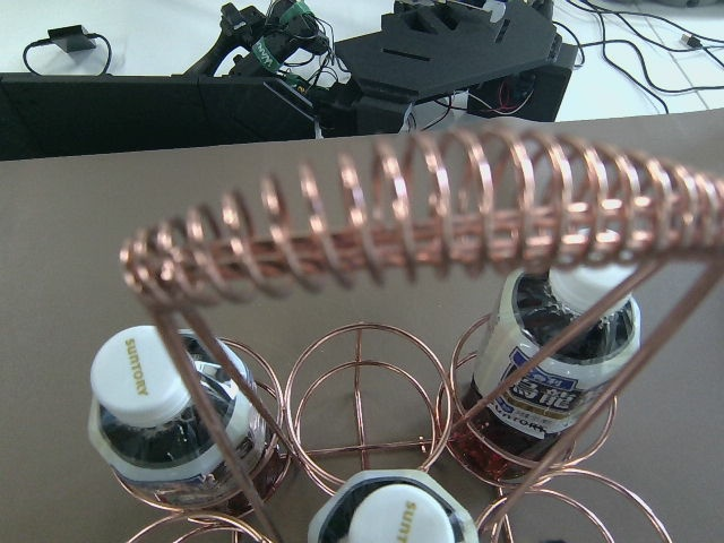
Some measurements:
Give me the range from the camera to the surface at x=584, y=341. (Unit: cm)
~21.0 cm
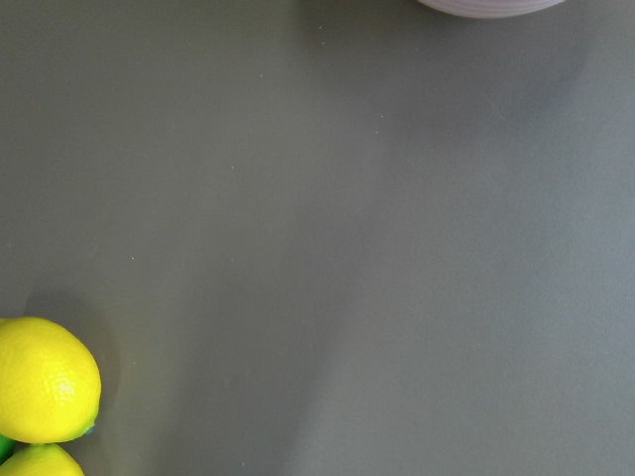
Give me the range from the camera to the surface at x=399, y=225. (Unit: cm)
~31.0 cm
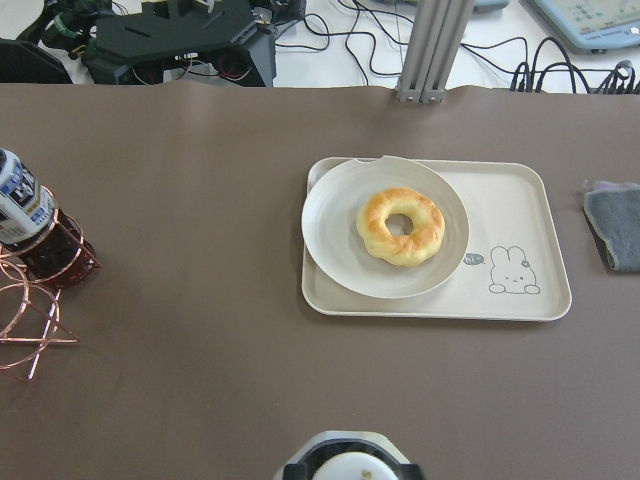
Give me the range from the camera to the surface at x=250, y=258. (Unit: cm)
~48.1 cm
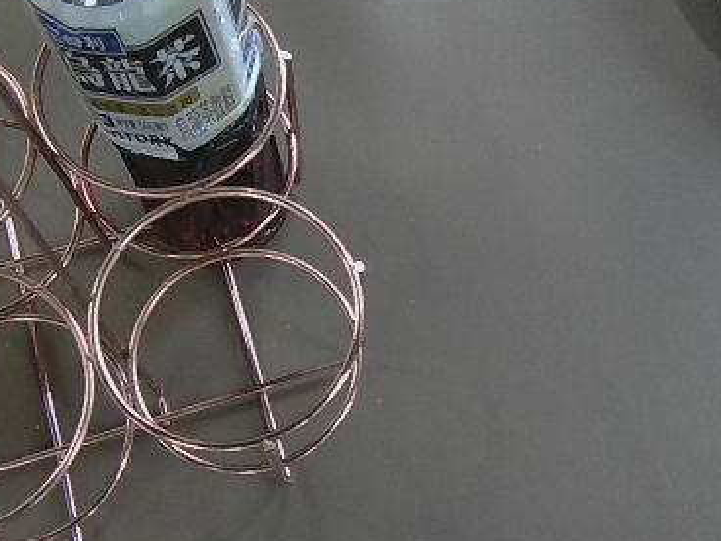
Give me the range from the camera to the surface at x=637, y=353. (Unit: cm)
~40.4 cm
